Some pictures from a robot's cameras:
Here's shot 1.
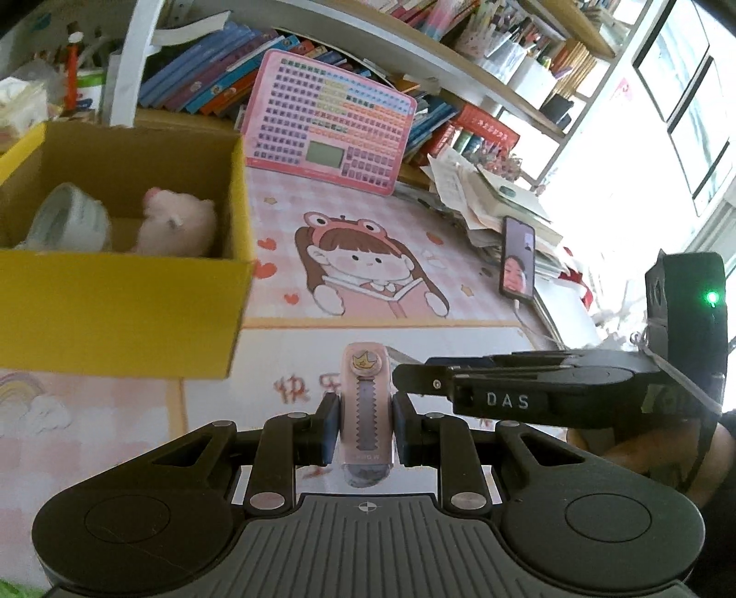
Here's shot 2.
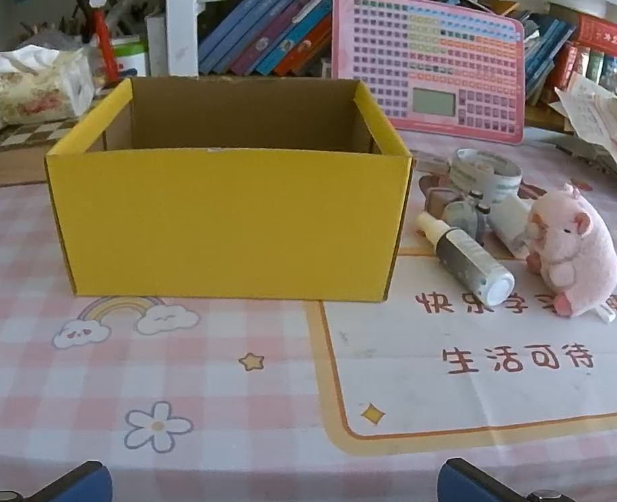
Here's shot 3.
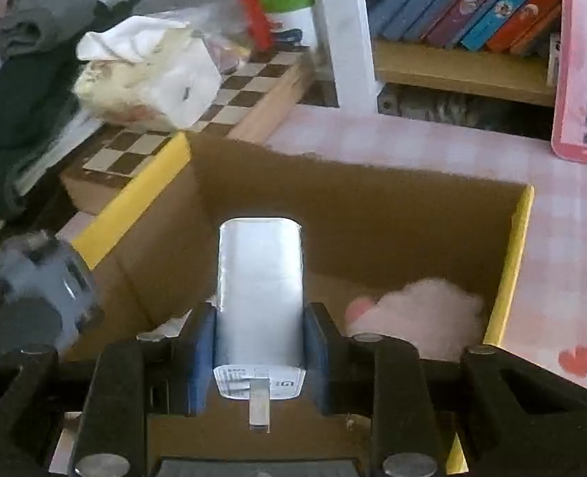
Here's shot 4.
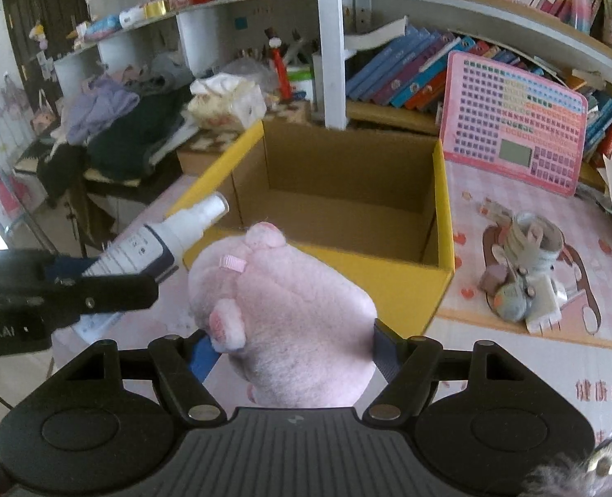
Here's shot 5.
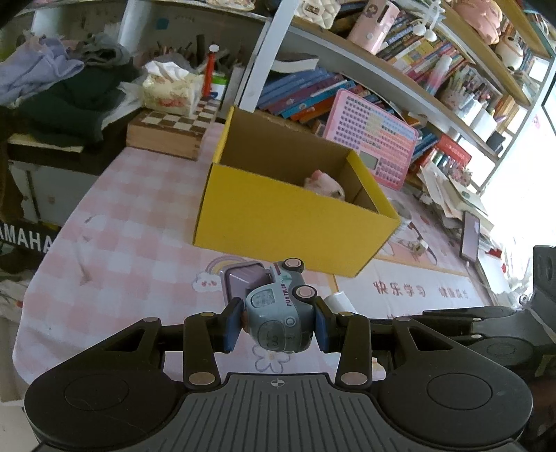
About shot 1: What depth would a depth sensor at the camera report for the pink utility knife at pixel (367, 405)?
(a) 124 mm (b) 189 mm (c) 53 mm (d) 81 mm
a
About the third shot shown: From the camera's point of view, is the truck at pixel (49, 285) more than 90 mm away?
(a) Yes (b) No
a
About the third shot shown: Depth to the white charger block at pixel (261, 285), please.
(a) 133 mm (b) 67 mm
a
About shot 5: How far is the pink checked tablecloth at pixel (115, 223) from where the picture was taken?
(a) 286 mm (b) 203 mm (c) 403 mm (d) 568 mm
a
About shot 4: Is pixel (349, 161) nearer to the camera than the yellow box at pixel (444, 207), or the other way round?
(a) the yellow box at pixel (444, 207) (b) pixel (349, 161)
a
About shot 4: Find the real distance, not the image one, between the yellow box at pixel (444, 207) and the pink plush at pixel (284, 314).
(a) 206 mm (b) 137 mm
a
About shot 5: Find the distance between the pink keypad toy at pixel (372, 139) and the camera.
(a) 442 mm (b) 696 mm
b
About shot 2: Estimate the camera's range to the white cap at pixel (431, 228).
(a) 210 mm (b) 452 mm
b
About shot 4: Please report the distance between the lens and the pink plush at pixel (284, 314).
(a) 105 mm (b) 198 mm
a
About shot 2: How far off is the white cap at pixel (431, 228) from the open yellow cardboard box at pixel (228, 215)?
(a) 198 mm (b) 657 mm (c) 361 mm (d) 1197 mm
a
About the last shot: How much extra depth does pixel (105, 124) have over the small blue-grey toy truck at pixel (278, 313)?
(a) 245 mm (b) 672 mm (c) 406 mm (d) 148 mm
a
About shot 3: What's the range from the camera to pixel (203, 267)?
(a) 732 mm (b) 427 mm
b
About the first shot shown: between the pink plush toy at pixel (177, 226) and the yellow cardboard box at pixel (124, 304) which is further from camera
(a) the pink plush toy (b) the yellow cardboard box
a
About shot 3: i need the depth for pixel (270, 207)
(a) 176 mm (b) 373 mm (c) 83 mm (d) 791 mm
b
